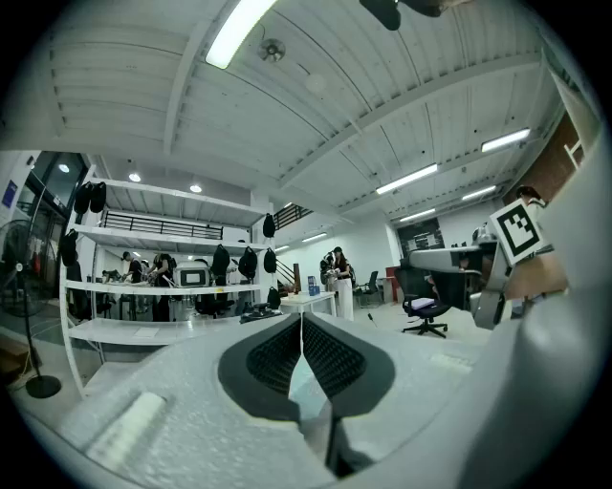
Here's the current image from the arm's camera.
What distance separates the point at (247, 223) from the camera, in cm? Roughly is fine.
about 195 cm
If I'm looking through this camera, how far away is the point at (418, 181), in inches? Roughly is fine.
about 107 in
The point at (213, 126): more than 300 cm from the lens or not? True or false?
false
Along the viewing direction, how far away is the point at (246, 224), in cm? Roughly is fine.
about 201 cm
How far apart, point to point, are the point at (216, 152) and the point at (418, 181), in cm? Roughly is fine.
about 412 cm
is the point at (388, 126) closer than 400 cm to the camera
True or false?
true
